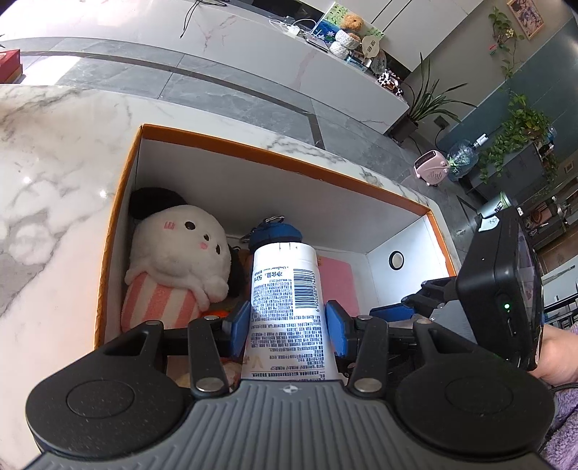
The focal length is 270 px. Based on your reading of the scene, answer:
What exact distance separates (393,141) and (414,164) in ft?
0.76

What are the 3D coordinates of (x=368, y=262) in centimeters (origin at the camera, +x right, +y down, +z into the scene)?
(10.4, 2.8, 34.6)

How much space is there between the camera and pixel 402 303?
24.0 centimetres

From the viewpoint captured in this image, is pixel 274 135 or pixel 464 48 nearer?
pixel 274 135

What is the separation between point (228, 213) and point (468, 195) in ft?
9.59

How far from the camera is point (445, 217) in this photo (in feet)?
5.55

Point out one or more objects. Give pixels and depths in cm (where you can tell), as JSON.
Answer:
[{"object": "white tube", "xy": [289, 300], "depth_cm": 13.3}, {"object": "orange-rimmed box", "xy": [119, 202], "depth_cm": 11.6}, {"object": "marble counter", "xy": [54, 162]}]

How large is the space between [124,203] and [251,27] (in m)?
1.38

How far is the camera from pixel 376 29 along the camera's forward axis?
1223mm

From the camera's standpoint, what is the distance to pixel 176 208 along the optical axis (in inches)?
6.74

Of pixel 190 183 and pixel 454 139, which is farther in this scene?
pixel 454 139

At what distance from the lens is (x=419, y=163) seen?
1.68 metres

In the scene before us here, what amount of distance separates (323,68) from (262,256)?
1514 mm

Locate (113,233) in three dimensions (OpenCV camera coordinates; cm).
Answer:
(-8.3, -0.4, 10.9)

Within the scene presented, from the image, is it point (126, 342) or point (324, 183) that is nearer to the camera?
point (126, 342)

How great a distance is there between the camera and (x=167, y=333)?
0.286 ft

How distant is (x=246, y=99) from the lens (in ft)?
3.69

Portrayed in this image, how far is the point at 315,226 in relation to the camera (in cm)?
26.8
